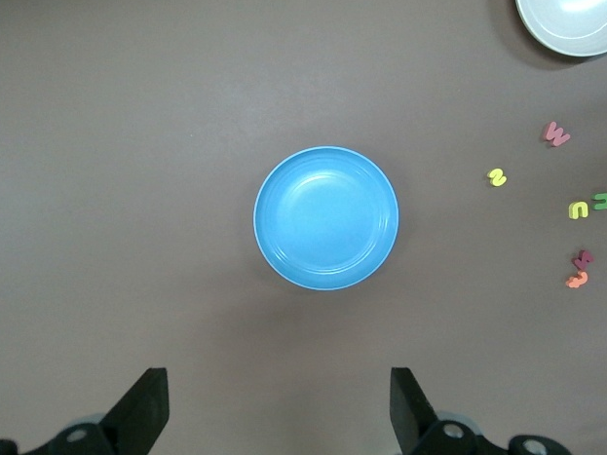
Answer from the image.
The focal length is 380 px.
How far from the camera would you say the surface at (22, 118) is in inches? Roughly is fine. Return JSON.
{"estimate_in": 20}
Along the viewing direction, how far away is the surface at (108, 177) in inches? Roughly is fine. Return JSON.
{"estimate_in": 20}
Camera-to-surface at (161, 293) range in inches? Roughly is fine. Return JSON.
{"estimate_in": 21}
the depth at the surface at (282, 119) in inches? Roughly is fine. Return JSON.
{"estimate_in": 20}
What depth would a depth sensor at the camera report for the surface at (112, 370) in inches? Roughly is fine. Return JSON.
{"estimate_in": 22}
